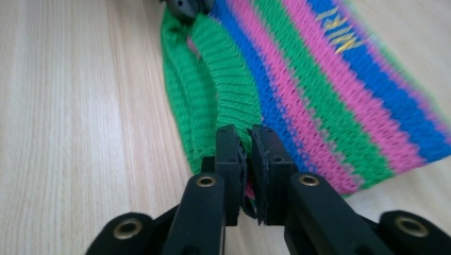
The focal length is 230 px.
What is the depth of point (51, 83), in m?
0.147
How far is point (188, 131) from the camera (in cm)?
11.9
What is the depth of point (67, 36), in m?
0.164
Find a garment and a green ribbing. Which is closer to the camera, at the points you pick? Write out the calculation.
Garment: pixel (278, 64), depth: about 13.0 cm
Green ribbing: pixel (358, 150), depth: about 9.1 cm
Depths: 9.1 < 13.0
Answer: green ribbing
